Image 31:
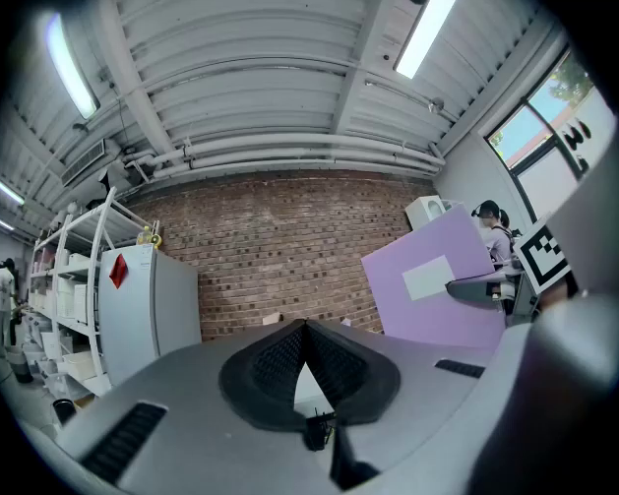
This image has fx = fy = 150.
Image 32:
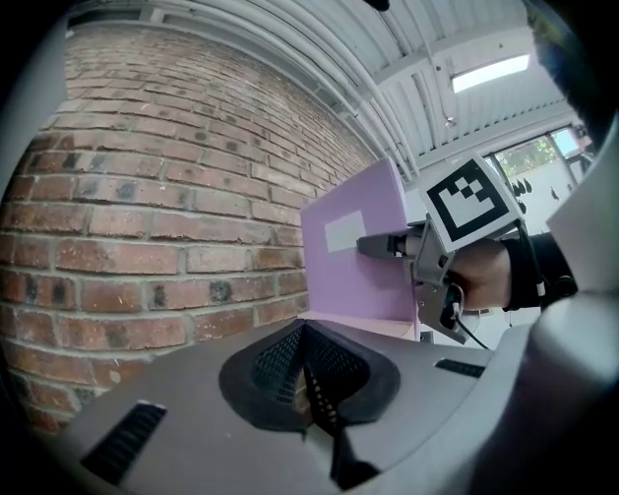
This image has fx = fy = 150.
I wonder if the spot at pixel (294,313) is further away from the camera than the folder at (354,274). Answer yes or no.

yes

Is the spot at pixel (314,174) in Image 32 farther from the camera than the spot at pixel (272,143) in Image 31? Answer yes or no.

no

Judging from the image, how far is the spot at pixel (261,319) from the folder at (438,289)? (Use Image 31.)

1.2 meters

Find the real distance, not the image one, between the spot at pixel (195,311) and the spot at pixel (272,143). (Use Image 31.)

1.6 meters

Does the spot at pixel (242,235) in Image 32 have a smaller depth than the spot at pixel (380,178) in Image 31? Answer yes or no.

yes

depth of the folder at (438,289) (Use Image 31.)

0.2 meters

